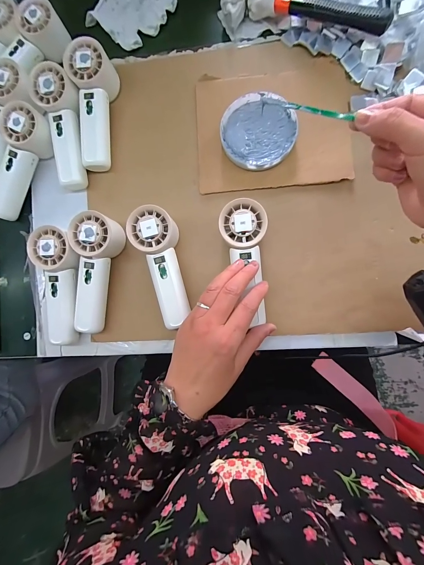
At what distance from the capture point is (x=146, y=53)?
0.403 metres

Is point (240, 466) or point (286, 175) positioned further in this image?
point (286, 175)

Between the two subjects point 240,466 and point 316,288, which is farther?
point 316,288

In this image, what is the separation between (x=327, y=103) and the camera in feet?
1.186

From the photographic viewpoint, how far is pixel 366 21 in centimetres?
31.8

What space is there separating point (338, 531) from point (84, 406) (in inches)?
50.64

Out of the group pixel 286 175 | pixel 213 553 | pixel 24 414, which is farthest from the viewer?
pixel 24 414

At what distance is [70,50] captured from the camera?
345 millimetres

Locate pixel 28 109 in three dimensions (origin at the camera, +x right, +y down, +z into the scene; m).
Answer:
(-0.246, -0.232, 0.350)

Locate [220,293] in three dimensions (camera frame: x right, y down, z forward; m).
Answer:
(0.010, 0.012, 0.282)

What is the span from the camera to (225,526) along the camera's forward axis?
6.85 inches

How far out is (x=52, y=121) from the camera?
0.364 meters

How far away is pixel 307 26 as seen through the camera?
1.205ft

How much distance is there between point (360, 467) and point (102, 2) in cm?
68.7

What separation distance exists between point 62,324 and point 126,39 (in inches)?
17.23

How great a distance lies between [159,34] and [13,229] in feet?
1.229

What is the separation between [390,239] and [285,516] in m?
0.329

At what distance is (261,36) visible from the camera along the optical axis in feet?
1.270

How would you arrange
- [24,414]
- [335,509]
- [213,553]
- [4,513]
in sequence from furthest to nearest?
[4,513] > [24,414] > [335,509] > [213,553]

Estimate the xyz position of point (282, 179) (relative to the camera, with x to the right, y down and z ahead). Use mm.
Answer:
(96, -141, 356)

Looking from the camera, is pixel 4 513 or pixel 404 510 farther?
pixel 4 513

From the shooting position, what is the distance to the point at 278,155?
0.355 m

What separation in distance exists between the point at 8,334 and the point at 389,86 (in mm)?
639
